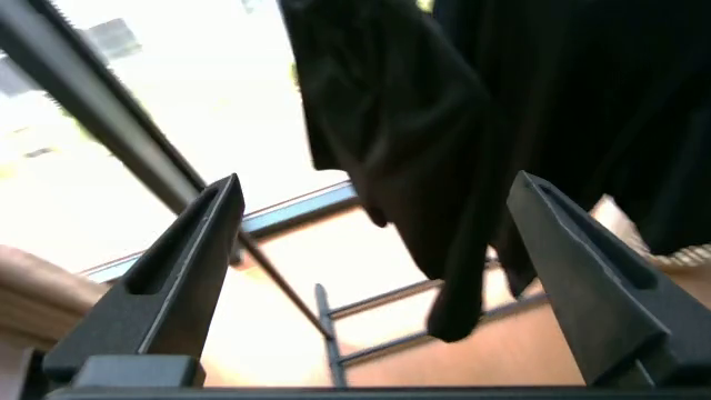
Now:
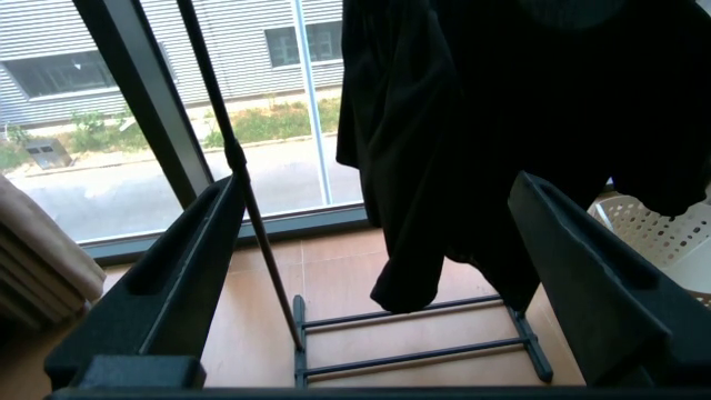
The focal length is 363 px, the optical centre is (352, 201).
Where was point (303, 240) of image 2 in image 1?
[312, 222]
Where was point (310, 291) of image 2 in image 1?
[329, 275]
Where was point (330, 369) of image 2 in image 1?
[363, 353]
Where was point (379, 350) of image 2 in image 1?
[407, 326]
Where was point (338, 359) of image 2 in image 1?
[368, 341]
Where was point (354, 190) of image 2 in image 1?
hidden
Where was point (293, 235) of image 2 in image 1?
[301, 219]
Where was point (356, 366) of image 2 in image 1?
[387, 346]
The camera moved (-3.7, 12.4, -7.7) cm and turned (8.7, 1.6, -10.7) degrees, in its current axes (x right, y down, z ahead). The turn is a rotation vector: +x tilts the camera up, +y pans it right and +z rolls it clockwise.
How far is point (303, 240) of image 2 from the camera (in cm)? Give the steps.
In image 1: (312, 222)
Lens distortion: small
Without the rotation = (312, 222) rotated by (-8.7, -1.6, 10.7) degrees = (292, 269)
Parallax in y = 269 - 240 = 29 px
Pixels from centre = 269 - 201 = 68 px
Depth = (focal length * move down - pixels from centre * move ahead) / parallax = (363 * 12.4 - 68 * (-7.7)) / 29 = (4501.2 - (-523.6)) / 29 = 5024.8 / 29 = 173.3 cm
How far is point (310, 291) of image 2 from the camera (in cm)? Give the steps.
In image 1: (329, 275)
Lens distortion: small
Without the rotation = (329, 275) rotated by (-8.7, -1.6, 10.7) degrees = (298, 328)
Parallax in y = 328 - 291 = 37 px
Pixels from centre = 328 - 201 = 127 px
Depth = (focal length * move down - pixels from centre * move ahead) / parallax = (363 * 12.4 - 127 * (-7.7)) / 37 = (4501.2 - (-977.9)) / 37 = 5479.1 / 37 = 148.1 cm
